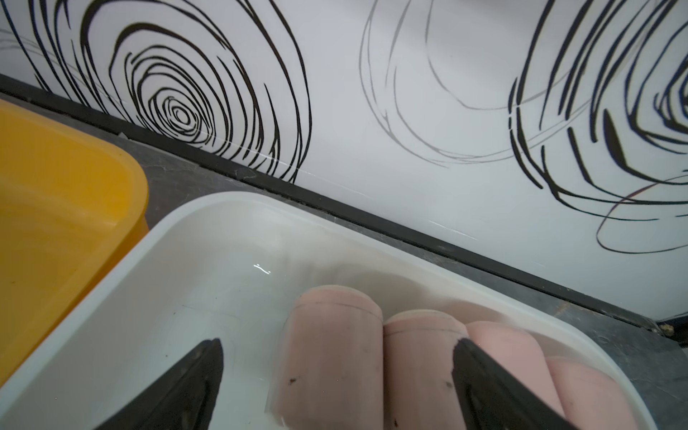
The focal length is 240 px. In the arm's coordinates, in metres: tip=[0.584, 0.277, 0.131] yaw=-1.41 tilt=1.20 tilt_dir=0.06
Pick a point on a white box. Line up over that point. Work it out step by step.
White box: pixel (231, 196)
Spot straight below the gripper: (325, 364)
Offset right in the picture ≈ -0.069 m
Offset up in the picture ≈ 0.094 m
Picture right, in the arm's axes = (cos(yaw), sin(yaw)) = (cos(-1.41), sin(-1.41)) = (0.160, -0.987)
Picture up, in the arm's axes = (-sin(yaw), cos(yaw)) = (0.987, 0.160)
Move = offset right × picture right + offset up × picture up = -0.069 × (0.160, -0.987) + 0.094 × (0.987, 0.160) = (0.082, 0.083) m
Goal = tip + move = (0.584, 0.277) + (0.082, 0.083) = (0.666, 0.360) m
Distance to move = √(0.082² + 0.083²) = 0.117 m
Lined up before moving (within 0.02 m)? 0.117 ≥ 0.02, so no
